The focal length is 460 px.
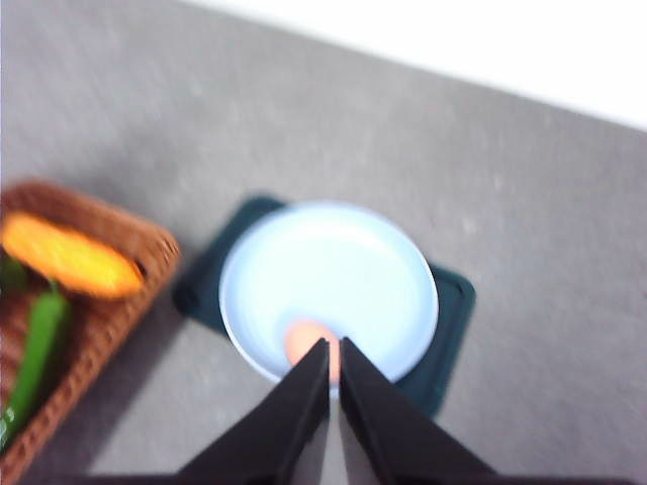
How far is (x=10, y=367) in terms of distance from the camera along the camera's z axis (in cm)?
38.8

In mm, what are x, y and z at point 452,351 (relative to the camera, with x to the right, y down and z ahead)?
(110, 101, 421)

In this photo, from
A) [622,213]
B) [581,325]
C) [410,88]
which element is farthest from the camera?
[410,88]

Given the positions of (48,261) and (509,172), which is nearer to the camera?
(48,261)

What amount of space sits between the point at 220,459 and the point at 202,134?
1.887 feet

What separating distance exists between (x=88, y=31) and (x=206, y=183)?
15.87 inches

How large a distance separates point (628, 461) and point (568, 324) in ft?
0.411

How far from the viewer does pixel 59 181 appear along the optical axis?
534mm

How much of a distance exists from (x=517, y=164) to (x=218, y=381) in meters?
0.447

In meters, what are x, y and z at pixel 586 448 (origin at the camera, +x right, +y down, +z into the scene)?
(0.211, 0.171, 0.380)

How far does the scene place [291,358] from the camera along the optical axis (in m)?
0.381

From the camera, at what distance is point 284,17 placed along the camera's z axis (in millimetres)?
745

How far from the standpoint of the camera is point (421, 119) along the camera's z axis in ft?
2.090

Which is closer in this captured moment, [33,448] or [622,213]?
[33,448]

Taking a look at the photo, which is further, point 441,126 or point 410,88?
point 410,88

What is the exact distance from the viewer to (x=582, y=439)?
38.4 centimetres

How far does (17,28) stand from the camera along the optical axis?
2.389 feet

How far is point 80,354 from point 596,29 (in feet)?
2.258

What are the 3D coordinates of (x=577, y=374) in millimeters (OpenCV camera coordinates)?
(224, 121, 419)

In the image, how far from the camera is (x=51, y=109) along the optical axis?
0.613 meters

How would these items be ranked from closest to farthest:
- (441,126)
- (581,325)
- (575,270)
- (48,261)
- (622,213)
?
(48,261)
(581,325)
(575,270)
(622,213)
(441,126)

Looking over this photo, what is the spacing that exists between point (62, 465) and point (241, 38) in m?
0.635

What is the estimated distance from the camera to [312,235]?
481 mm
